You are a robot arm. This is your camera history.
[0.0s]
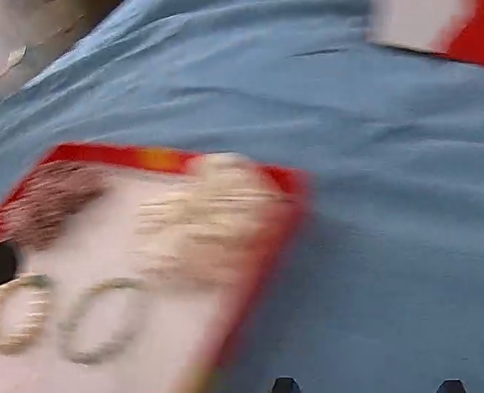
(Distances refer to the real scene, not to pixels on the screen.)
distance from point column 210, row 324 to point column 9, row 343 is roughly 15.2 cm
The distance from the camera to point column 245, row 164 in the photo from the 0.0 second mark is 27.9 cm.
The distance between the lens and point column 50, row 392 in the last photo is 24.3 cm.
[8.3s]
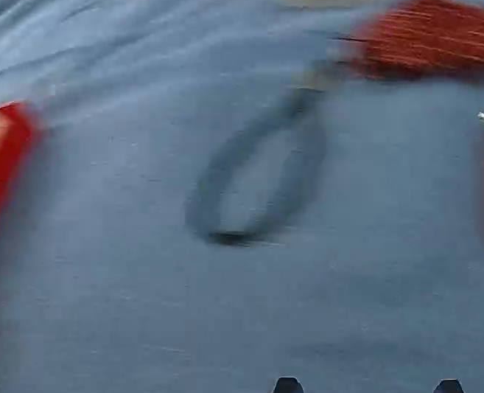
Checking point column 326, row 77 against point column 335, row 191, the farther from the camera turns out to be point column 326, row 77.
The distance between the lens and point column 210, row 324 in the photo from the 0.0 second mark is 24.6 cm.
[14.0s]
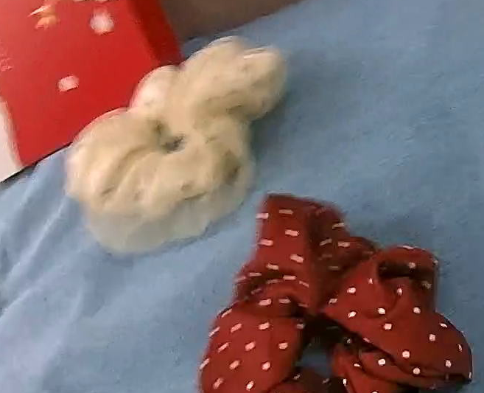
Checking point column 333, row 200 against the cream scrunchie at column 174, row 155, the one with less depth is point column 333, row 200.
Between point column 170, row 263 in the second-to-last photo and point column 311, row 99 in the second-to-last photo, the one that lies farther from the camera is point column 311, row 99 in the second-to-last photo.
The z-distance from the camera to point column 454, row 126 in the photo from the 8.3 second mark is 20.1 cm.
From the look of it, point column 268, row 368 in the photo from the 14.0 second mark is 11.8 cm from the camera.
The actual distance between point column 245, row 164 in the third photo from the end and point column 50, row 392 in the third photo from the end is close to 18.4 cm.
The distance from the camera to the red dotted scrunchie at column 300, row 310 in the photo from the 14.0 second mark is 12.4 cm.
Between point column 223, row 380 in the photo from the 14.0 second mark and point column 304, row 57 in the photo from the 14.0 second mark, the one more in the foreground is point column 223, row 380 in the photo from the 14.0 second mark.
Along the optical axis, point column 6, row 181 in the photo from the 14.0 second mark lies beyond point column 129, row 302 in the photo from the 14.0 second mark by 19.1 cm.
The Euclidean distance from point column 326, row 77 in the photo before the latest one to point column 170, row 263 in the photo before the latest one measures 13.5 cm.
